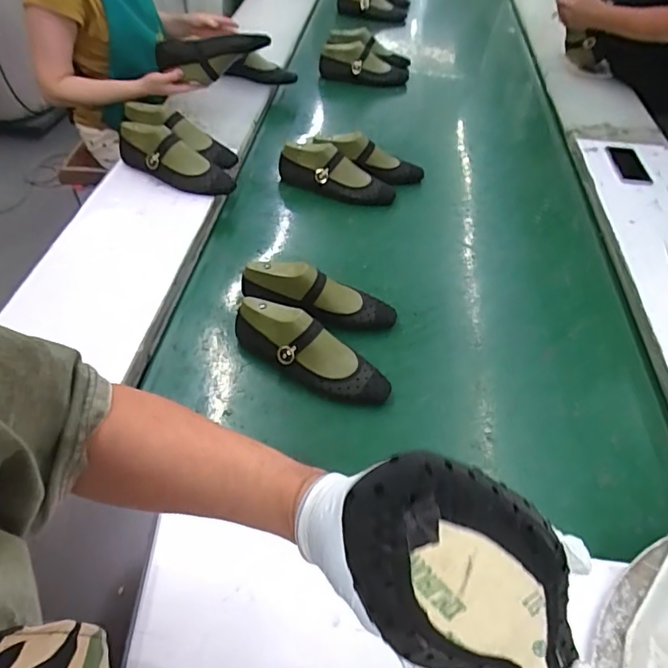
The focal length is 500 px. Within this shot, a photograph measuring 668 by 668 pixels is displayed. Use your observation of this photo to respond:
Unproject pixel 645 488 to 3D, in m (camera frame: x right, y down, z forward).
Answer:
(0.434, 0.214, 0.707)

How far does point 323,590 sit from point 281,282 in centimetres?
50.0

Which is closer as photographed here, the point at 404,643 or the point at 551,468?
the point at 404,643

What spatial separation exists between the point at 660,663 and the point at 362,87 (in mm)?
1622

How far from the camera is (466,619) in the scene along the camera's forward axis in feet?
0.71

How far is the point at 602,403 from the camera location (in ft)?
2.72

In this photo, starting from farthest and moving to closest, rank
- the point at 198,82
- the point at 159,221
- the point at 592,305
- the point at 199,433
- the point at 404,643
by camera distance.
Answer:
the point at 198,82, the point at 159,221, the point at 592,305, the point at 199,433, the point at 404,643

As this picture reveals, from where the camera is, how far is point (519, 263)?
3.557ft

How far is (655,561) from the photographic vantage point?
59.6 cm

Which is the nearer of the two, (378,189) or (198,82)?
(378,189)

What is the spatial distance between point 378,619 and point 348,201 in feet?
3.51

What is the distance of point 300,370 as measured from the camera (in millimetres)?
810

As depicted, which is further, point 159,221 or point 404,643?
point 159,221

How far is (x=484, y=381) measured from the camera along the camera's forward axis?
0.87 m

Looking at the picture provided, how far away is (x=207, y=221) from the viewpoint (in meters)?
1.07

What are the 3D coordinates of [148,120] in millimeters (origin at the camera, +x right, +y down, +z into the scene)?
(-448, -519, 1213)

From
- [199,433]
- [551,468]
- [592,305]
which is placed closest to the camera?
[199,433]

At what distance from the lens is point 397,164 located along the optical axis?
124.9 cm

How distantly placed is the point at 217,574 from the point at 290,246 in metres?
0.69

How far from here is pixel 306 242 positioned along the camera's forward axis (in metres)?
1.12

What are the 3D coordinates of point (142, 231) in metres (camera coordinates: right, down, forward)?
(-0.420, -0.226, 1.105)

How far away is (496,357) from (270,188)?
71.6cm

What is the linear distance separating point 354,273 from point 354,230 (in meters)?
0.14
